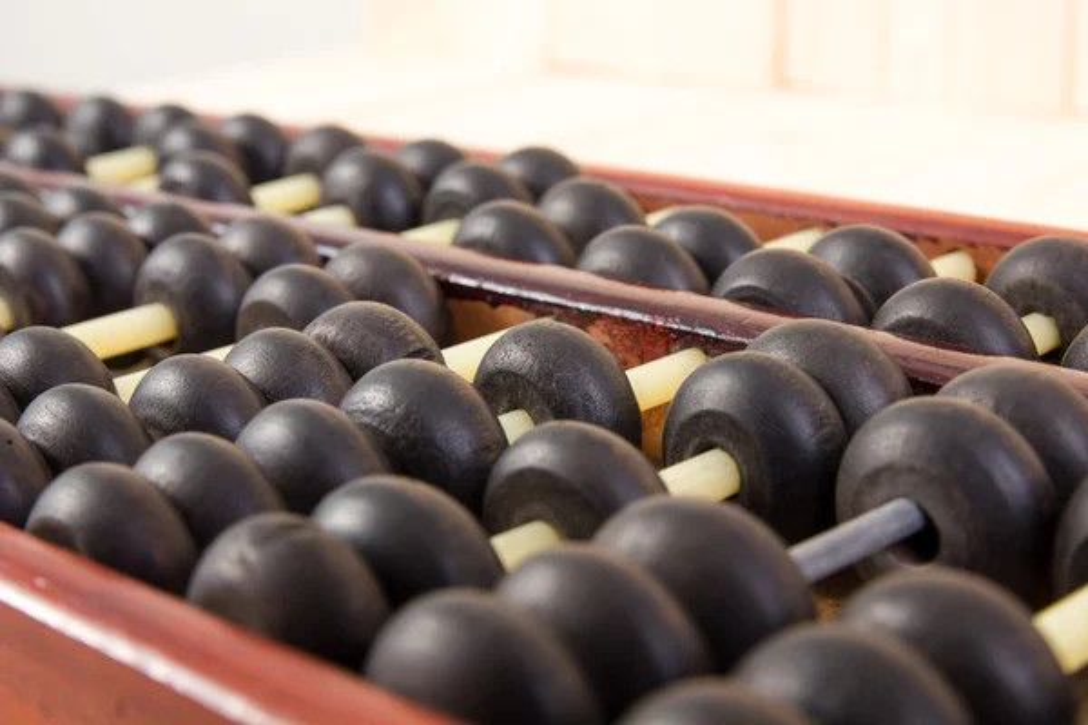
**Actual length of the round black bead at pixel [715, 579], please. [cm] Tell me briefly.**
It measures roughly 1.7 cm.

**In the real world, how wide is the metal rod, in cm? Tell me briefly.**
The metal rod: about 0.4 cm.

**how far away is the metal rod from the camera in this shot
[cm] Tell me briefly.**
Its depth is about 22.8 cm.

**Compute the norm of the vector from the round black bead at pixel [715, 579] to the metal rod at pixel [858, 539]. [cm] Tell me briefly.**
Best guess: 2.3 cm.

